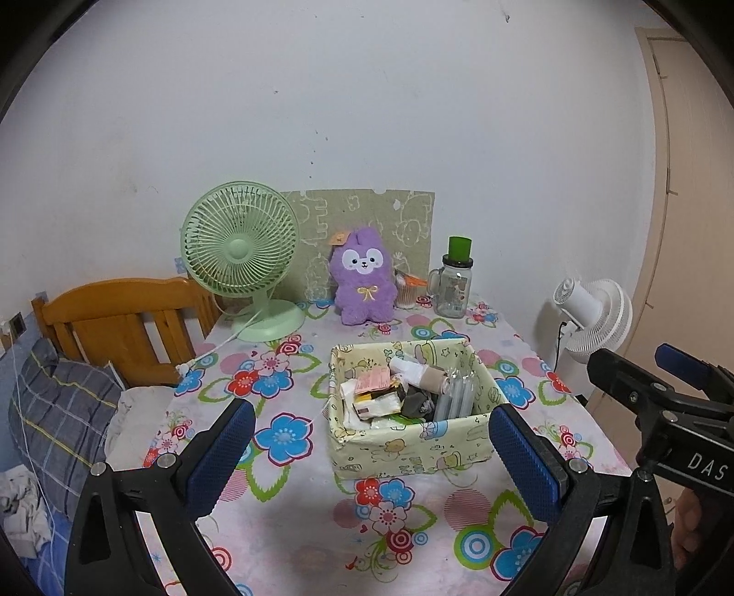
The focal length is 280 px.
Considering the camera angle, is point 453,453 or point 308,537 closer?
point 308,537

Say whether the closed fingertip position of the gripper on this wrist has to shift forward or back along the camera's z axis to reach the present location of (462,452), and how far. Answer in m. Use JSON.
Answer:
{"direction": "forward", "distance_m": 0.157}

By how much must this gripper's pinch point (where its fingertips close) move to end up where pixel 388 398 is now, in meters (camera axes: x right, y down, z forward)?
(0.020, 0.047, 0.159)

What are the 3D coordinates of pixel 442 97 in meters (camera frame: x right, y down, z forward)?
(0.177, -0.550, 0.519)

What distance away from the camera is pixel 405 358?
1.269 ft

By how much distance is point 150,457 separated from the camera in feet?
0.916

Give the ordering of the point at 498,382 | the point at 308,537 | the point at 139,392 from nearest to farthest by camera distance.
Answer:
the point at 308,537 → the point at 498,382 → the point at 139,392

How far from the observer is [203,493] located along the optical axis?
63 mm

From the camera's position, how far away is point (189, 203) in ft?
1.817

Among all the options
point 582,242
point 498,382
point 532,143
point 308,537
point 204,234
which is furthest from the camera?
point 582,242

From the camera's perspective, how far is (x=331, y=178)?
59.4 cm

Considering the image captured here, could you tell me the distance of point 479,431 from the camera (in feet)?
0.885

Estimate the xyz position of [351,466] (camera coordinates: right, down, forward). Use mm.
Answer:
(-20, 156, 273)

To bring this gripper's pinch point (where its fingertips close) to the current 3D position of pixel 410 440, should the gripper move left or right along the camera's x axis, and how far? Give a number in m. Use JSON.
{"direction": "right", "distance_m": 0.040}

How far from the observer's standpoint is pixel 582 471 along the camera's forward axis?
57 mm

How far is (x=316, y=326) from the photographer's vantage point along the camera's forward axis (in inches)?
24.21

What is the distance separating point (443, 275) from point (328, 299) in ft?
0.994

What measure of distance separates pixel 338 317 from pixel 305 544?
49.6 cm

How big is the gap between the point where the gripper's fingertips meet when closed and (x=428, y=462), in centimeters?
21.1

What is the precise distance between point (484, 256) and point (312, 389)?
0.593 metres

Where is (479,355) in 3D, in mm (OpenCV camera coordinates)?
(216, 69, 525)

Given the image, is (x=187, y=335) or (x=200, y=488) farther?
(x=187, y=335)

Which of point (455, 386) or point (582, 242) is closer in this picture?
point (455, 386)

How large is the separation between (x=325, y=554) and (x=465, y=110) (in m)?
0.887

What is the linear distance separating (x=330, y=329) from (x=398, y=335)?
0.480 feet

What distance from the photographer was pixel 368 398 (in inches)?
11.72

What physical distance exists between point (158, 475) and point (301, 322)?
22.59 inches
